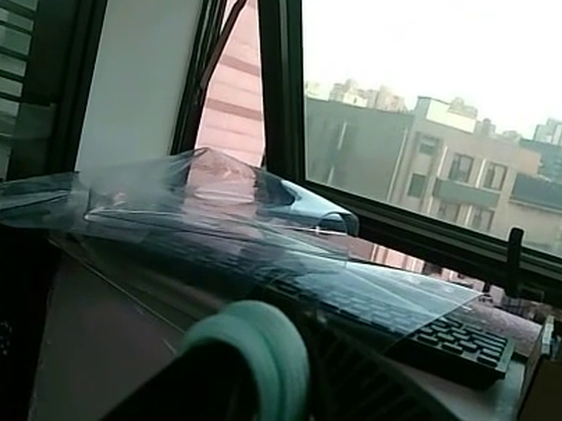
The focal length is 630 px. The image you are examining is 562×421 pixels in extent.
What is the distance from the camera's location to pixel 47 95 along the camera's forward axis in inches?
29.71

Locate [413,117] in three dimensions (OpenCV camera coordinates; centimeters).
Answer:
(18.4, -12.9, 86.8)

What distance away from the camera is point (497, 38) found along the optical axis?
79.7 centimetres

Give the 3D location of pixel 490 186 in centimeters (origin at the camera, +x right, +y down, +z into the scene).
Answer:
(27.7, -3.1, 82.3)

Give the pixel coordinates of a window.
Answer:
[511,59]

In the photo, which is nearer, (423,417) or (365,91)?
(423,417)

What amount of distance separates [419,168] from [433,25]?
0.632ft

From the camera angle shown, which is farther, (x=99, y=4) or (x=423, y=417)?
(x=99, y=4)

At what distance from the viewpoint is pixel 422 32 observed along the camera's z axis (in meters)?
0.85

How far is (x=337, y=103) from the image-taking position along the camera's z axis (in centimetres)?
92.5

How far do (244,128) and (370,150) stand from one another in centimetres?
19.6

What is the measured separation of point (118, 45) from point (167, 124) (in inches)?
4.74

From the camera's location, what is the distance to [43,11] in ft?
2.39

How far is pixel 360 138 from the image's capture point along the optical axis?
91.1 cm

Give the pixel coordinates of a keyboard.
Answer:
(430, 328)

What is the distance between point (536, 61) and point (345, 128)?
0.28 m

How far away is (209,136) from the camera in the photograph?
92.1 centimetres

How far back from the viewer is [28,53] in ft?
2.39
